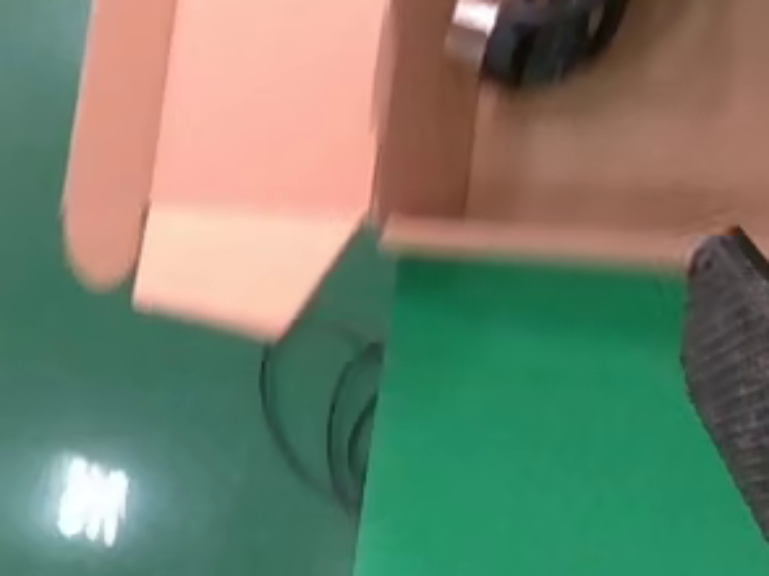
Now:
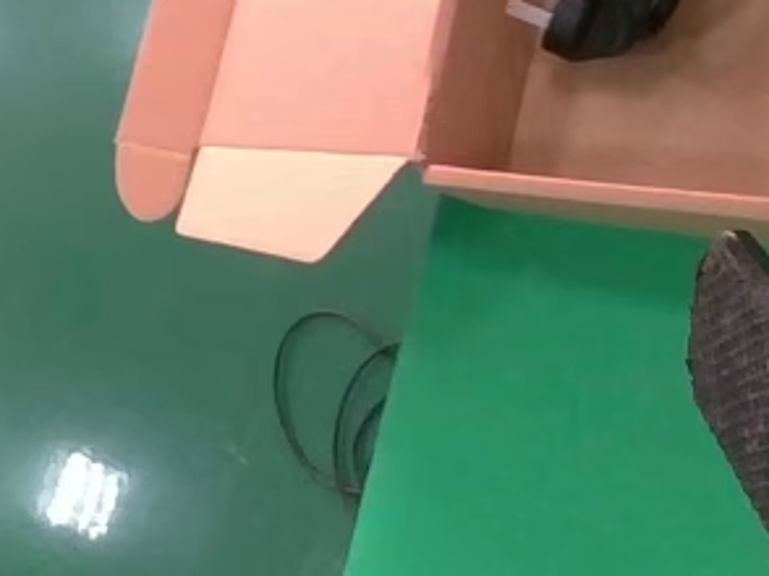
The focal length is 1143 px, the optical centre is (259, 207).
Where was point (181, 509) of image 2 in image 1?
[182, 528]
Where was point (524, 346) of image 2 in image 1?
[501, 394]
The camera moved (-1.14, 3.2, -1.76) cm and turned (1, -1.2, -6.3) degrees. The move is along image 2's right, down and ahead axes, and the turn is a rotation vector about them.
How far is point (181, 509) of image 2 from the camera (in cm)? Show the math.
Match in image 1: (182, 528)
Lens distortion: small
Without the rotation = (182, 528) rotated by (-1, 1.2, 6.3) degrees = (170, 540)
Disparity in y = 540 - 509 = 31 px
Pixels from centre = 540 - 207 = 333 px
Depth = (focal length * move down - pixels from centre * move ahead) / disparity = (1143 * 3.2 - 333 * (-1.76)) / 31 = (3657.6 - (-586.08)) / 31 = 4243.68 / 31 = 136.9 cm
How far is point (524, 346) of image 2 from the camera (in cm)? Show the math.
Match in image 1: (501, 394)
Lens distortion: small
Without the rotation = (501, 394) rotated by (-1, 1.2, 6.3) degrees = (504, 442)
Disparity in y = 442 - 346 = 96 px
Pixels from centre = 442 - 207 = 235 px
Depth = (focal length * move down - pixels from centre * move ahead) / disparity = (1143 * 3.2 - 235 * (-1.76)) / 96 = (3657.6 - (-413.6)) / 96 = 4071.2 / 96 = 42.4 cm
